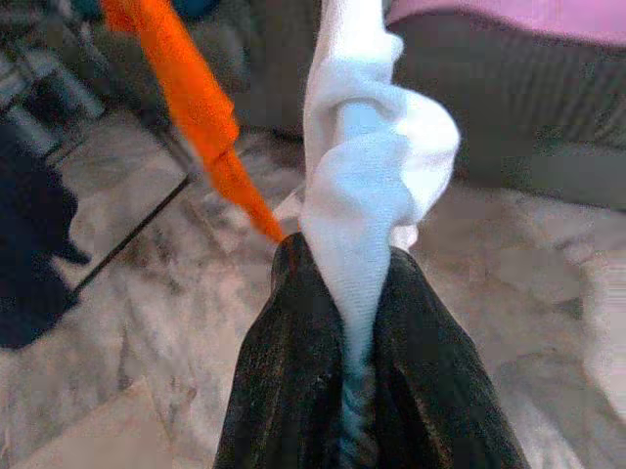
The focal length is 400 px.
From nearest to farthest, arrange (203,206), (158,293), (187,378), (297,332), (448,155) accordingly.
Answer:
(297,332), (448,155), (187,378), (158,293), (203,206)

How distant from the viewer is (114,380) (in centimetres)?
85.4

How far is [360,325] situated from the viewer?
0.065m

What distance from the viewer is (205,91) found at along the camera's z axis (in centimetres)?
54.4

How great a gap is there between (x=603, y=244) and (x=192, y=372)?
0.916 metres

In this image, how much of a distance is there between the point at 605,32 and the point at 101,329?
1.145 m

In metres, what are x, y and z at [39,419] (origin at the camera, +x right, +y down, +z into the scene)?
(-0.585, 0.398, 0.838)

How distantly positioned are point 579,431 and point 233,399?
0.782 meters

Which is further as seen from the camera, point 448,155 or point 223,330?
point 223,330

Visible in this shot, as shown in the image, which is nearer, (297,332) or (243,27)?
(297,332)

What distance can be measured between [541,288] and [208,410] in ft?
2.336

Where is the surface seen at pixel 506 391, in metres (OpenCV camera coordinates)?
(0.337, 0.280, 0.693)

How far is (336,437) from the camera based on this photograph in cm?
6.1

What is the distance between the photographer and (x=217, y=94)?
559 millimetres

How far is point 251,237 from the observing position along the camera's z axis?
1023 mm

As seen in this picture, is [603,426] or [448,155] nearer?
[448,155]

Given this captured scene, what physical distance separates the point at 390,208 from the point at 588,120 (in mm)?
783

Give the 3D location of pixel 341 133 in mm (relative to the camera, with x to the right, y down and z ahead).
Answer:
(6, -22, 87)

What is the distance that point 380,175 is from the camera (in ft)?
0.250

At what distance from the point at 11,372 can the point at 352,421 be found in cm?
115.4

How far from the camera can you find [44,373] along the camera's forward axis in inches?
35.41

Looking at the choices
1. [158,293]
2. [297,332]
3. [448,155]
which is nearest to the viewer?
[297,332]

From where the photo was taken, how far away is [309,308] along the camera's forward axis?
0.063 m
